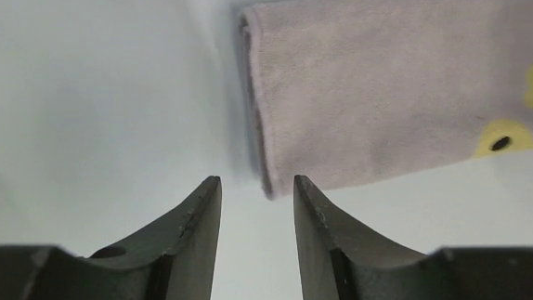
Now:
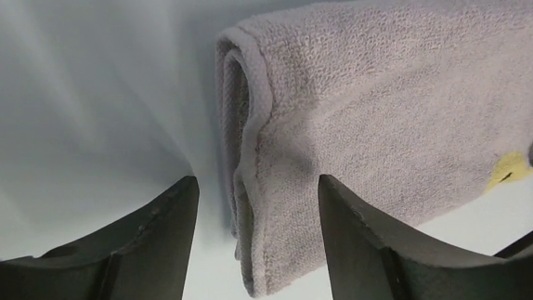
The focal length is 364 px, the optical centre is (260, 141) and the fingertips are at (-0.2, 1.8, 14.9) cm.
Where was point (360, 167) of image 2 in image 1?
[345, 111]
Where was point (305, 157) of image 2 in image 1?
[299, 97]
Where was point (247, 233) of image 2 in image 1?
[262, 151]
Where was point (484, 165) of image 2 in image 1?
[467, 125]
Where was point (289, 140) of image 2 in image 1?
[286, 87]
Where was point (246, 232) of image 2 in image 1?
[262, 151]
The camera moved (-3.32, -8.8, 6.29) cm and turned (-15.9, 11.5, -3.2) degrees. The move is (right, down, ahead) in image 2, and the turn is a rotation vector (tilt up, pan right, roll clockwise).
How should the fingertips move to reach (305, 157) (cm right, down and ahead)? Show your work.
Same point in image 1: (299, 97)
Lens distortion: small
Corrected for the turn = (299, 97) rotated by (15.9, -11.5, 3.2) degrees = (231, -12)
Parallax in y = -12 - 157 = -169 px
Pixels from centre = -12 - 141 = -153 px
Depth = (focal length * move down - pixels from centre * move ahead) / parallax = (364 * (-8.8) - (-153) * 6.29) / (-169) = (-3203.2 - (-962.37)) / (-169) = -2240.83 / (-169) = 13.3 cm
Right of the camera = (x - centre x) * depth / focal length = (305 - 260) * 13.3 / 364 = 1.6 cm
Down from the camera = (y - centre y) * depth / focal length = (157 - 141) * 13.3 / 364 = 0.6 cm
From the fingertips = (right, down, depth) - fingertips = (1.6, 0.6, 13.3) - (-0.2, 1.8, 14.9) = (1.8, -1.2, -1.6) cm
Between the fingers? no
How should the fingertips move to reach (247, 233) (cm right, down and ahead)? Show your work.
Same point in image 1: (262, 151)
Lens distortion: small
Corrected for the turn = (262, 151) rotated by (15.9, -11.5, 3.2) degrees = (189, 45)
Parallax in y = 45 - 233 = -188 px
Pixels from centre = 45 - 141 = -96 px
Depth = (focal length * move down - pixels from centre * move ahead) / parallax = (364 * (-8.8) - (-96) * 6.29) / (-188) = (-3203.2 - (-603.84)) / (-188) = -2599.36 / (-188) = 13.8 cm
Right of the camera = (x - centre x) * depth / focal length = (247 - 260) * 13.8 / 364 = -0.5 cm
Down from the camera = (y - centre y) * depth / focal length = (233 - 141) * 13.8 / 364 = 3.5 cm
From the fingertips = (right, down, depth) - fingertips = (-0.5, 3.5, 13.8) - (-0.2, 1.8, 14.9) = (-0.3, 1.7, -1.1) cm
Between the fingers? yes
